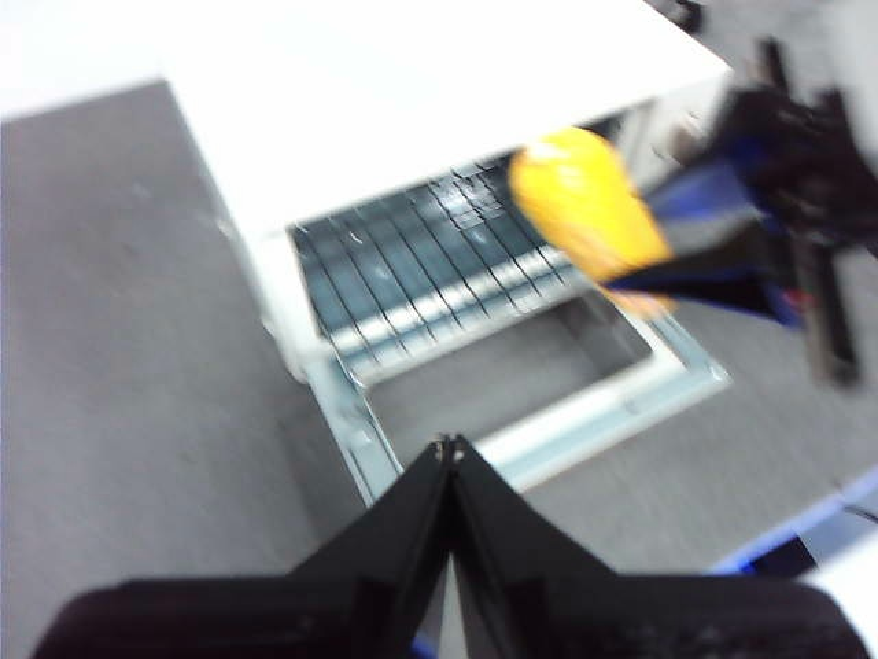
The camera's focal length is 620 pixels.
How distant is the corn near (590, 212) from the gripper fingertips?
Close to 26.9 centimeters.
